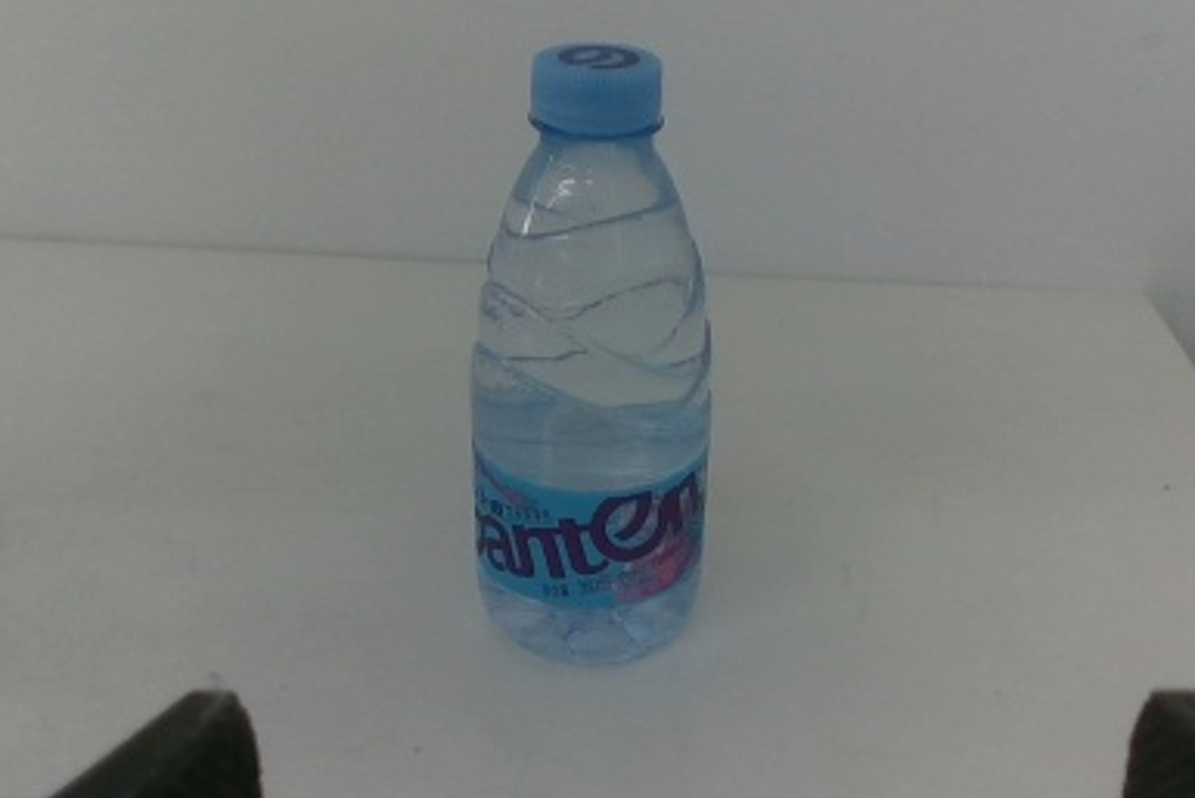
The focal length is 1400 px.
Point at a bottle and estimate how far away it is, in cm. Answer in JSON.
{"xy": [594, 402], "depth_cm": 34.9}
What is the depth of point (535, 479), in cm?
36.0
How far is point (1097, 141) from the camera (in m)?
0.61
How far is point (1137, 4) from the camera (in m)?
0.57
